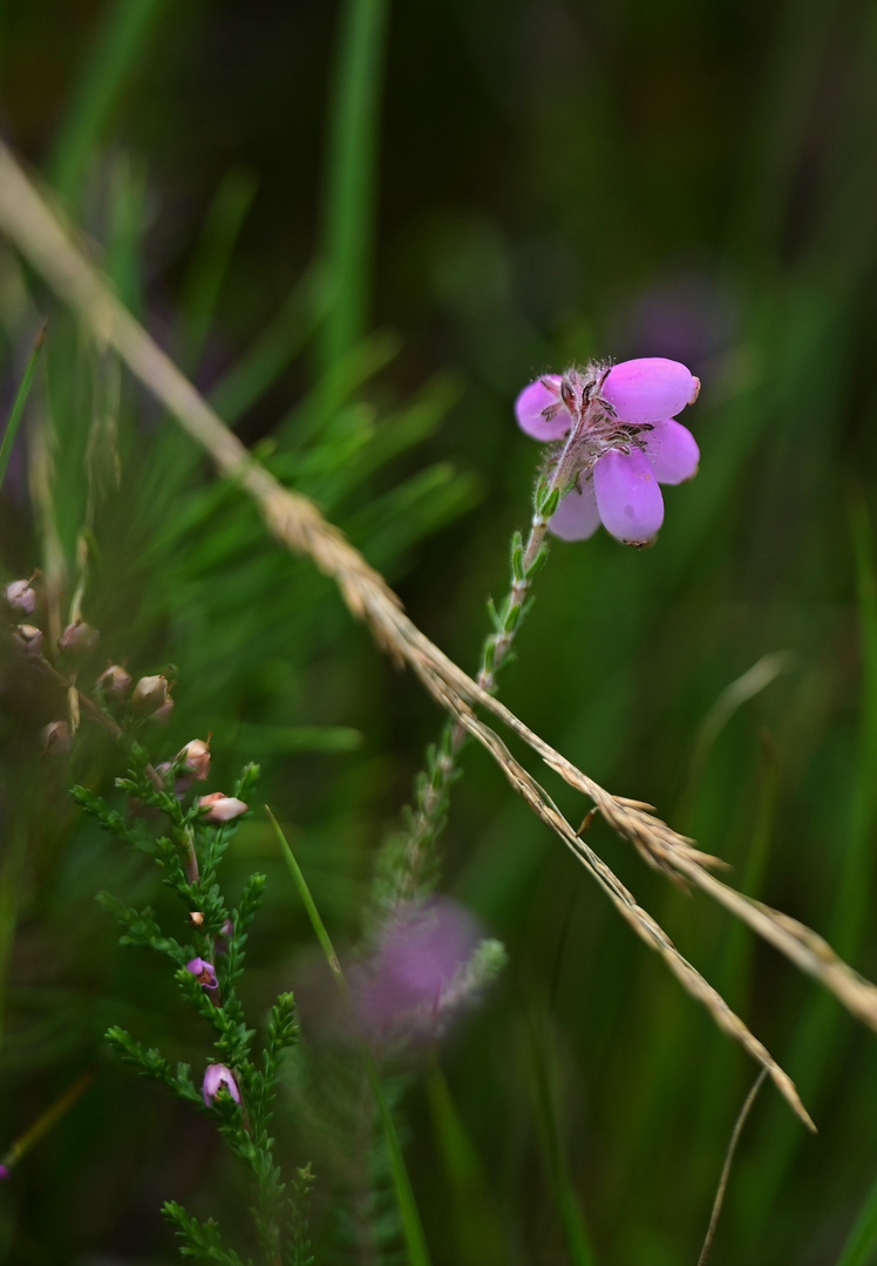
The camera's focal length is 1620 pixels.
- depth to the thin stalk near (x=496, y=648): 12.1 cm
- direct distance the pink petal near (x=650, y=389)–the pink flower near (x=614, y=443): 0.5 cm
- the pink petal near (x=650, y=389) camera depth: 11.9 cm
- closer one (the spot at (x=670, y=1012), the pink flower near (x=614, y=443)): the pink flower near (x=614, y=443)
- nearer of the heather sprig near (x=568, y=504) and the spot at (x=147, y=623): the heather sprig near (x=568, y=504)
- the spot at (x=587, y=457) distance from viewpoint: 12.3 cm
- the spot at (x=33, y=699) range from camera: 14.0 cm
